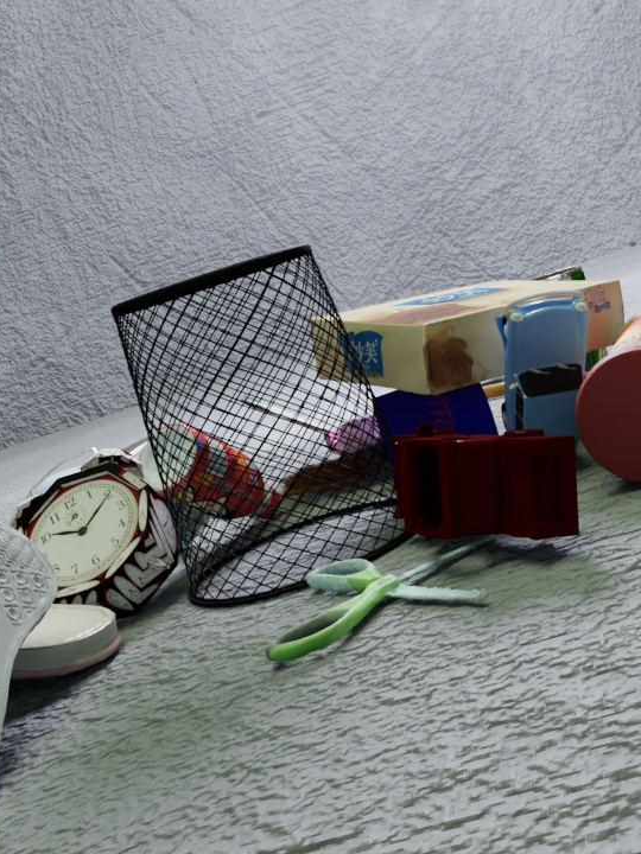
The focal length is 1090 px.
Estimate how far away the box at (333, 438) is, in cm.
104.6
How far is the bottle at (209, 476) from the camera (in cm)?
90.2
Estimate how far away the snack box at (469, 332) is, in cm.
87.4
